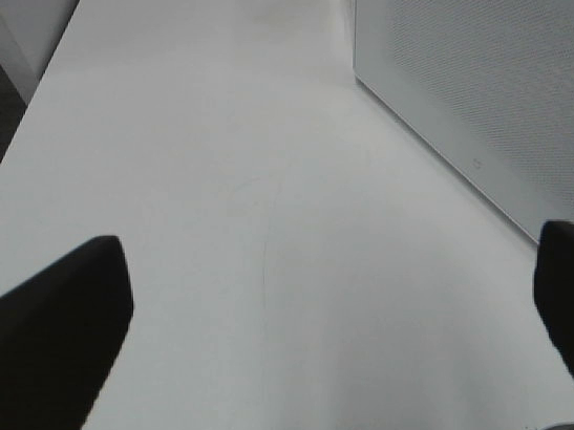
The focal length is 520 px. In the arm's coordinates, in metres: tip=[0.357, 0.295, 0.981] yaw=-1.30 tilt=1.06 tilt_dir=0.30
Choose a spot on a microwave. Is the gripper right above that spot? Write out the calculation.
Microwave: at (518, 46)
Going straight down, the gripper lands: below the image
Gap right in the image ≈ 0.117 m
Gap up in the image ≈ 0.220 m
Image right, in the arm's axes = (cos(yaw), sin(yaw)) = (cos(-1.30), sin(-1.30)) = (0.267, -0.964)
Image up, in the arm's axes = (-sin(yaw), cos(yaw)) = (0.964, 0.267)
Move = gap right · image right + gap up · image up = 0.117 · (0.267, -0.964) + 0.220 · (0.964, 0.267) = (0.243, -0.054) m
New position = tip + move = (0.357, 0.295) + (0.243, -0.054) = (0.600, 0.241) m
Distance to move = √(0.243² + (-0.054)²) = 0.249 m
Lined up (within 0.02 m)? 0.249 ≥ 0.02, so no
